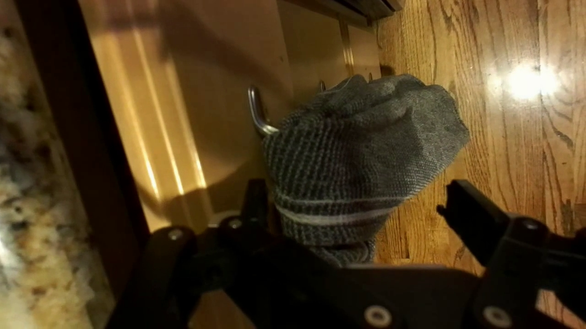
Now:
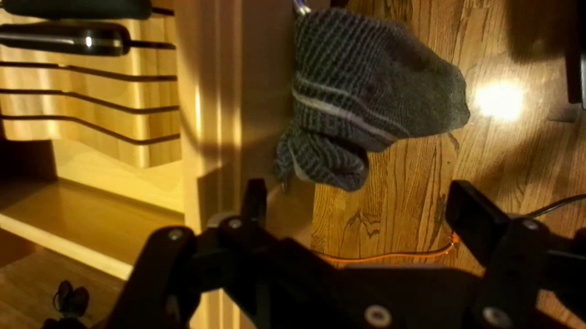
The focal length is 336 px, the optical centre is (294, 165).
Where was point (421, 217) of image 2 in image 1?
hidden
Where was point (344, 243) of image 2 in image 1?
hidden
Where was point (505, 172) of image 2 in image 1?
out of view
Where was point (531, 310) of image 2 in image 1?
on the gripper
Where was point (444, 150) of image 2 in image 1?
[555, 150]
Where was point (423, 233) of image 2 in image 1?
hidden
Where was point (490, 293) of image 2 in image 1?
on the gripper
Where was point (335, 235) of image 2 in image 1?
hidden
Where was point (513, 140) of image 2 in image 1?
out of view
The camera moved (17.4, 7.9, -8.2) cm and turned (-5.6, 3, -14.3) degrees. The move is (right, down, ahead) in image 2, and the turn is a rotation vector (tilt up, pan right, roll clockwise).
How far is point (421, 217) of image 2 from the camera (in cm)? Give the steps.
Same point in image 1: hidden, so can't triangulate
Estimated depth: about 100.1 cm
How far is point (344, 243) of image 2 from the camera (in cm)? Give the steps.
Same point in image 1: hidden, so can't triangulate
Estimated depth: about 113.2 cm
